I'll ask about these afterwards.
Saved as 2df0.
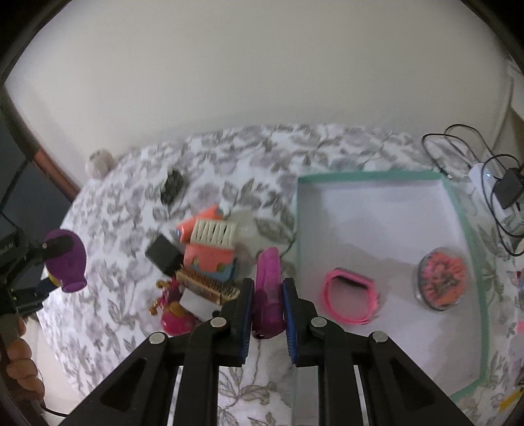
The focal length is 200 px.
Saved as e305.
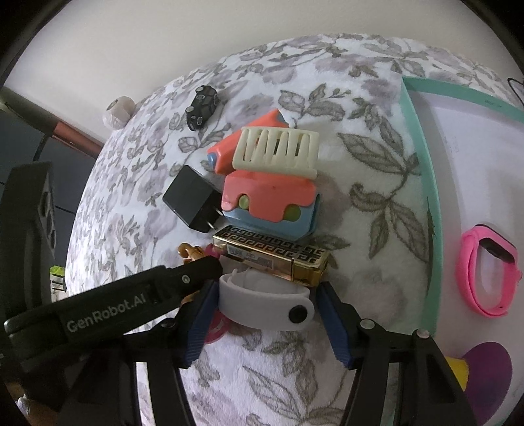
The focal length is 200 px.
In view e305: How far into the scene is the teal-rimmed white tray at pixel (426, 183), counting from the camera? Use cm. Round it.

9 cm

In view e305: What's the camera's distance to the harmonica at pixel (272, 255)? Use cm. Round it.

11 cm

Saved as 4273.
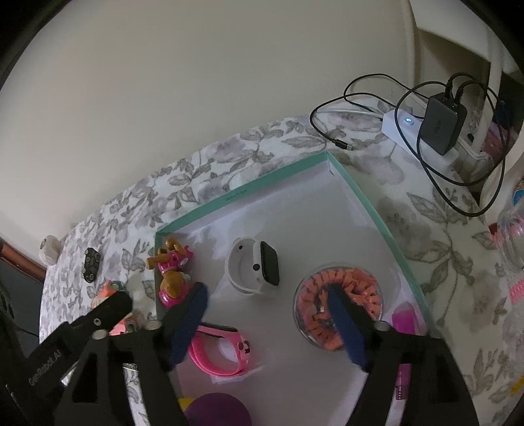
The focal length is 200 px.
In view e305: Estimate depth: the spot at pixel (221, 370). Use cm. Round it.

13 cm

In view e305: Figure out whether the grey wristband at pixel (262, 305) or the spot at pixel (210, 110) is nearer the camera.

the grey wristband at pixel (262, 305)

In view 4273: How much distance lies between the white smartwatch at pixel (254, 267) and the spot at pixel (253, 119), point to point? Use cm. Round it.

29 cm

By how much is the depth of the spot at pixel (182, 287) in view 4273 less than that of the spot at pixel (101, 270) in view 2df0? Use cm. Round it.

12 cm

